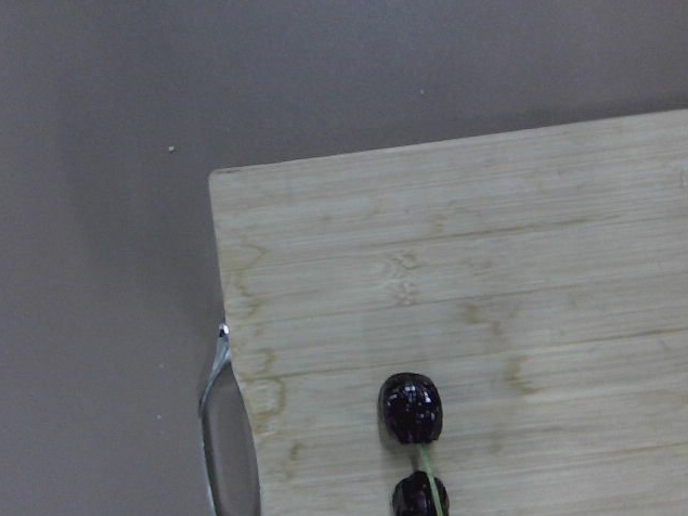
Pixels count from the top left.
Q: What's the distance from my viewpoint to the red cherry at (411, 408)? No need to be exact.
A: 19 centimetres.
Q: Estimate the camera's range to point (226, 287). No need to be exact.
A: 20 centimetres.
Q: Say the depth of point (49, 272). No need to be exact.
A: 22 centimetres.
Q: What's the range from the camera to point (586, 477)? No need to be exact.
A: 20 centimetres.
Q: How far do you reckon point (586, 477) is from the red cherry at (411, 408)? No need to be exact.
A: 8 centimetres.
